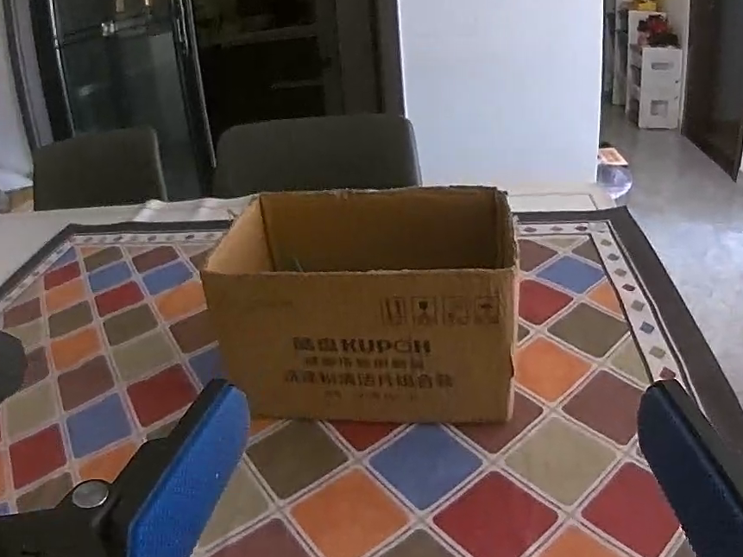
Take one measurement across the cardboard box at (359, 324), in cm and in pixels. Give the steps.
Physical size ≈ 20.2 cm
Edges: (359, 192), (359, 420)
Size in pixels = 420 − 192 = 228 px
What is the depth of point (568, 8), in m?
1.416
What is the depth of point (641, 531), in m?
0.310
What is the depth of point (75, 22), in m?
1.557
